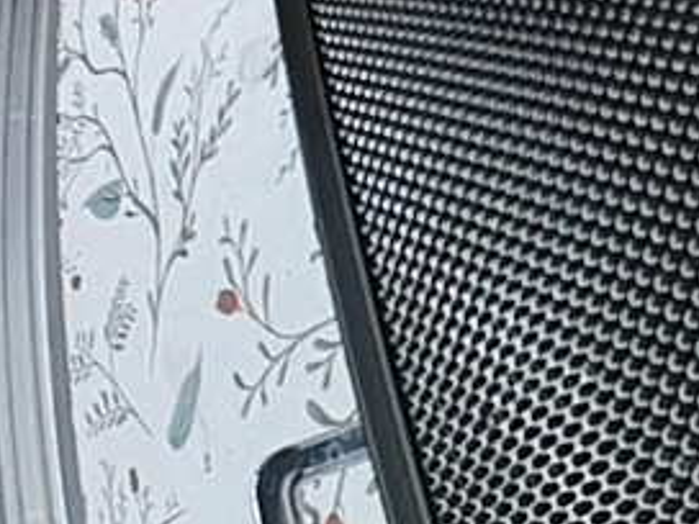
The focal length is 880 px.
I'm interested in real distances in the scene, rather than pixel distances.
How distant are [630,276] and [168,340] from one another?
0.659ft

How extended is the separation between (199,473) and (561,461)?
175 mm

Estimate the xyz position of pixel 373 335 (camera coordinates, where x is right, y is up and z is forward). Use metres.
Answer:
(0.003, -0.009, 0.104)

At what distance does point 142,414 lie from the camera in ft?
0.873

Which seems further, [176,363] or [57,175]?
[57,175]

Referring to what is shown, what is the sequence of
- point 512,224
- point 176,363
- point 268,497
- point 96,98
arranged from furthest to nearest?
point 96,98, point 176,363, point 268,497, point 512,224

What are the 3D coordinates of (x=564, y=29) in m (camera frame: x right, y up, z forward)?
(0.022, 0.025, 0.090)

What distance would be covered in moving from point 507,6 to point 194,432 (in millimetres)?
177

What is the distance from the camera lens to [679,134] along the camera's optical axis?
77mm

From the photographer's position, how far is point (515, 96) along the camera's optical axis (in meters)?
0.093

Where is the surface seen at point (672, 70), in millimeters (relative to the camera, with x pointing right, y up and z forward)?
(31, 19, 79)

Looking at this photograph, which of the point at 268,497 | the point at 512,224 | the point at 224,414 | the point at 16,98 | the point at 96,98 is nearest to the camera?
the point at 512,224

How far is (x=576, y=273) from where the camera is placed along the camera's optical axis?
83 millimetres

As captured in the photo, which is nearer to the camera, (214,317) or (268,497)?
(268,497)

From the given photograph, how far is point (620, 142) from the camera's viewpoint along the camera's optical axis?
8.2 centimetres

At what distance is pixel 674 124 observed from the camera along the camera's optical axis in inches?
3.08

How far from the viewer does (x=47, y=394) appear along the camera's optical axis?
0.323 meters

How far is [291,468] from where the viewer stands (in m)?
0.208

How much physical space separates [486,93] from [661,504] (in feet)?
0.161

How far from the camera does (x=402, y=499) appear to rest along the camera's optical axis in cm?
9.5

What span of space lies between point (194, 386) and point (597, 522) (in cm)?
18.3

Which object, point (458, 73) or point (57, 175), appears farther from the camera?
point (57, 175)

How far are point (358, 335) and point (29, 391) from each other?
26.9cm
